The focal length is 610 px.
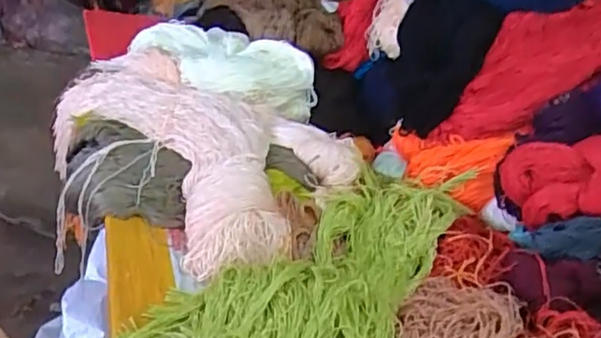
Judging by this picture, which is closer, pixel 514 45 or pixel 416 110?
pixel 514 45

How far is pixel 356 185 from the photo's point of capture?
2.331 ft

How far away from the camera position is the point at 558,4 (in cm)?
75.3

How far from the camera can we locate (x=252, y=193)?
0.649m

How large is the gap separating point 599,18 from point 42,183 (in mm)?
1346

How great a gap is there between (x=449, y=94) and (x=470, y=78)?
0.033m

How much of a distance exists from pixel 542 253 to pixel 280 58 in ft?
1.532

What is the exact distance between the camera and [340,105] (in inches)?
35.77

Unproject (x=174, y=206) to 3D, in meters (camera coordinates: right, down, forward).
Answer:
(-0.142, 0.042, 0.688)

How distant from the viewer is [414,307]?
561 millimetres

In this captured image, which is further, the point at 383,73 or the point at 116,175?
the point at 383,73

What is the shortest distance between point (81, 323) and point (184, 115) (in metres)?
0.342

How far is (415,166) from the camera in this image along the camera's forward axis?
30.08 inches

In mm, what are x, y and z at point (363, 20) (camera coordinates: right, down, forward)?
(96, -227, 932)

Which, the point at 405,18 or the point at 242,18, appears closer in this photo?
the point at 405,18

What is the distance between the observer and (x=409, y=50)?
84.7cm

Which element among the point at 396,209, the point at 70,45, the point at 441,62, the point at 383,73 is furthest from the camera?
the point at 70,45

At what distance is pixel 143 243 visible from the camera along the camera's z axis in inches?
24.40

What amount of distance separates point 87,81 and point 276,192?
1.159 ft

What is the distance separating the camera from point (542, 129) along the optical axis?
66.7 centimetres

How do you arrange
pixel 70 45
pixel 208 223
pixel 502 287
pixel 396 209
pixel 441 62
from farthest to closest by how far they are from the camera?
1. pixel 70 45
2. pixel 441 62
3. pixel 396 209
4. pixel 208 223
5. pixel 502 287

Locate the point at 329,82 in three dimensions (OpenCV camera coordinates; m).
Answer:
(0.045, -0.131, 0.929)

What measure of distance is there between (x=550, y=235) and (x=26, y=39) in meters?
2.190
